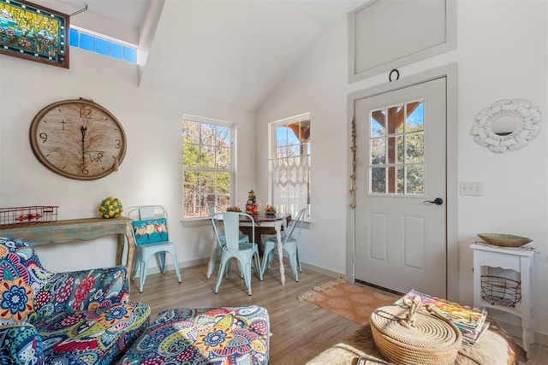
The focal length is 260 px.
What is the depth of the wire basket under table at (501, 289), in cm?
208.0
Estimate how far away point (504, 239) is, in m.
1.932
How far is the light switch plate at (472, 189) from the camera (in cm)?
228.9
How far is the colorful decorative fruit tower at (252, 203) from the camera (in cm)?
354.9
